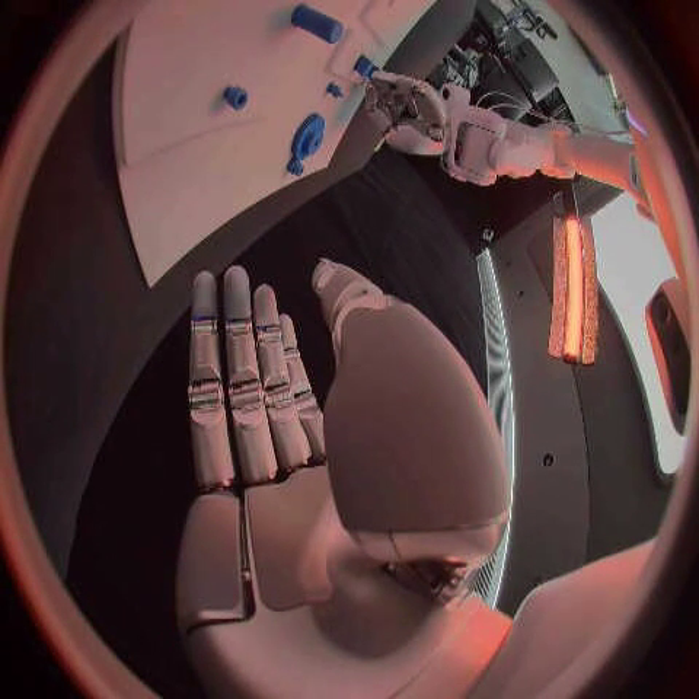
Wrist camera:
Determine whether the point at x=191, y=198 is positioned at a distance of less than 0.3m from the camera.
yes
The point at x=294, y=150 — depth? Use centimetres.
21.3cm
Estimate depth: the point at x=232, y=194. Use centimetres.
17.8cm
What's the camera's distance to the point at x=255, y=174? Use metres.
0.190m
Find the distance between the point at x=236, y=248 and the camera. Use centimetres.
28.7cm
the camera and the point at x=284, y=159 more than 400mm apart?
no
